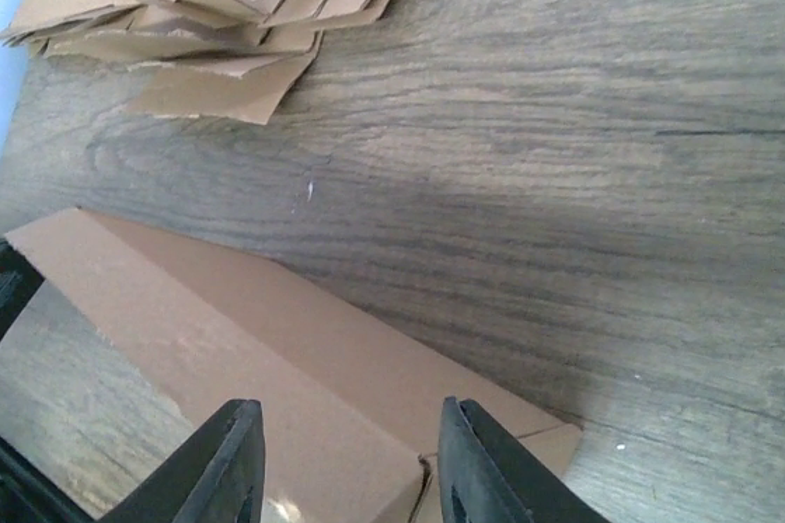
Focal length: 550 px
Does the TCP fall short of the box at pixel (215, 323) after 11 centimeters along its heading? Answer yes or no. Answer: no
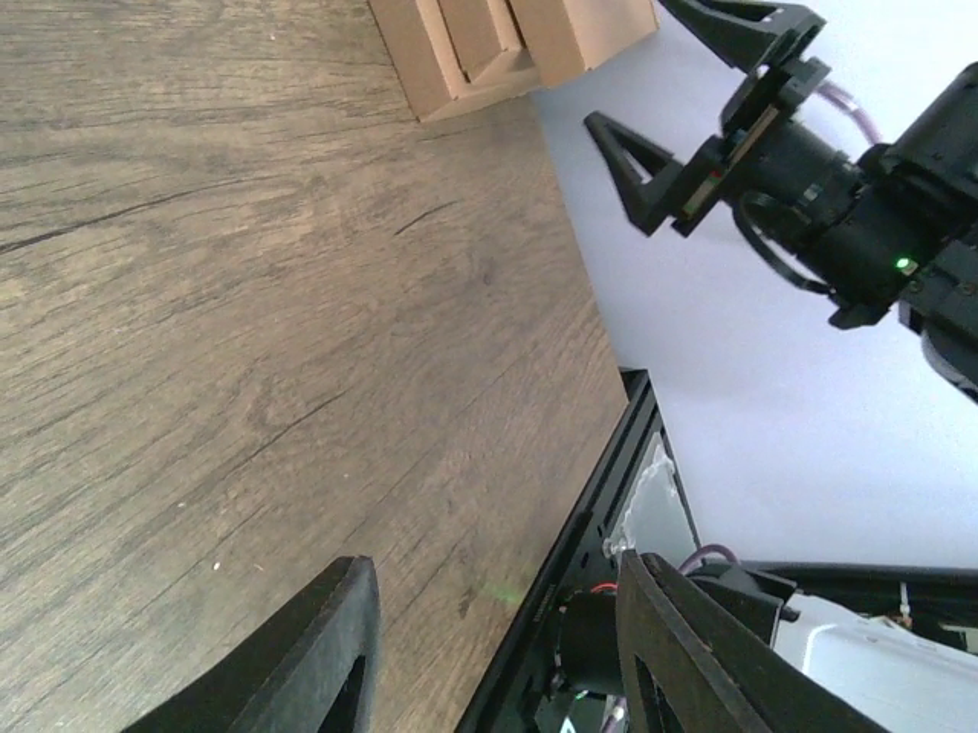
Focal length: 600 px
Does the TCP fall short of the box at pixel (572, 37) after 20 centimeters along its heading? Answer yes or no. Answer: yes
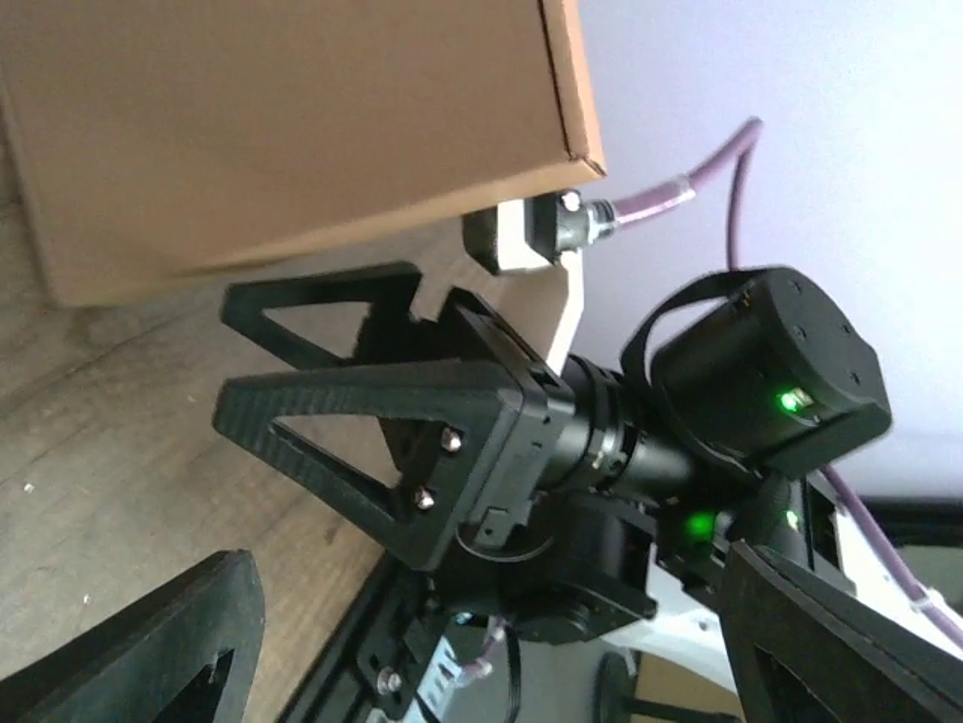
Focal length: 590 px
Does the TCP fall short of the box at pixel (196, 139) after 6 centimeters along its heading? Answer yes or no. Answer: yes
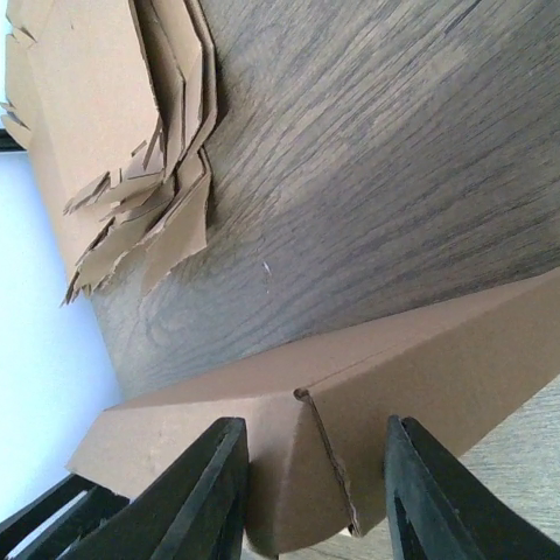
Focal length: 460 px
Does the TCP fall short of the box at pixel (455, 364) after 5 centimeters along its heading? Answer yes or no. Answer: no
